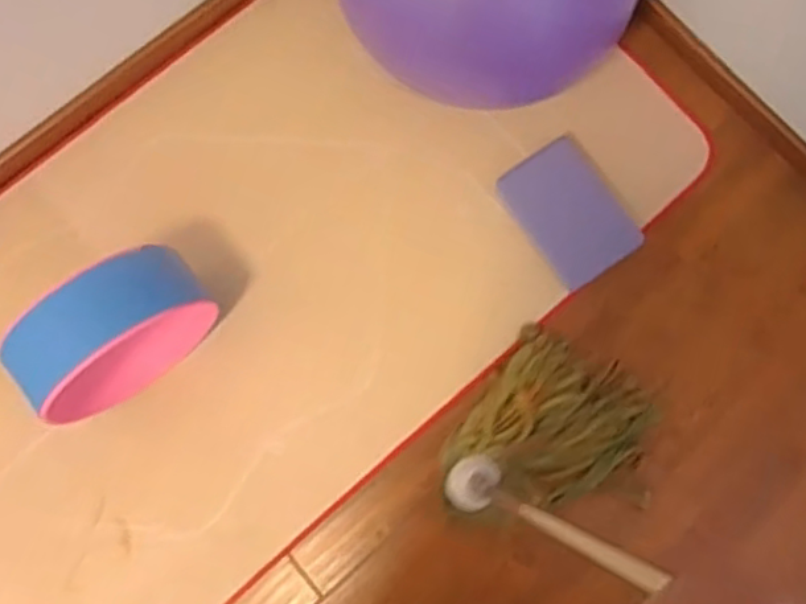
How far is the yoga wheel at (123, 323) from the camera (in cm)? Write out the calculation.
Edge pixels: (22, 394), (192, 272)
Actual size ≈ 29.7 cm
Apparent size = √((192 − 22)² + (394 − 272)²) = 209 px
Focal length ≈ 810 px
Distance = focal length × actual size / apparent size = 810 × 29.7 / 209 = 115.1 cm
